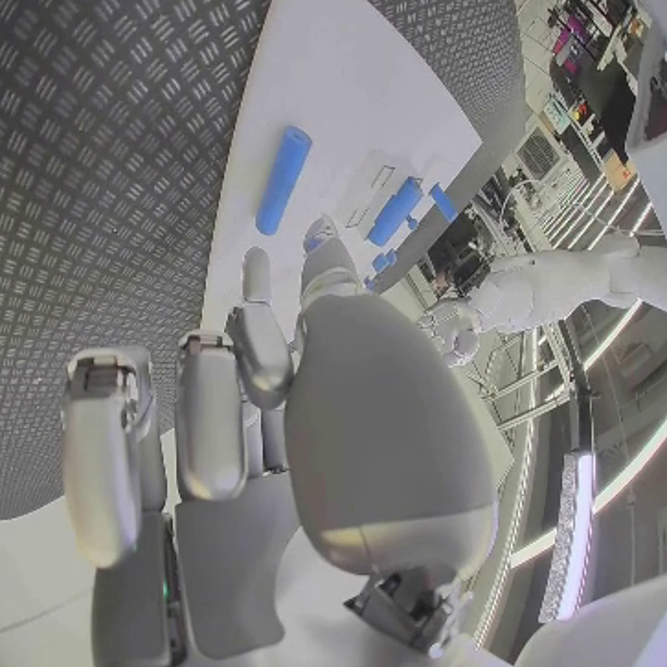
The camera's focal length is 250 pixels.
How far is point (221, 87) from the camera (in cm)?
7.8
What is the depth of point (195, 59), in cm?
6.3
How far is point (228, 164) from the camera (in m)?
0.107
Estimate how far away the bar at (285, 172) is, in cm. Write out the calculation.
True size ≈ 5.0 cm
Endpoints: (265, 234), (299, 130)
Size in pixels = sqrt((299 - 265)^2 + (234 - 130)^2) = 109 px
Depth = focal length * true size / size in pixels = 250 * 5.0 / 109 = 11.5 cm
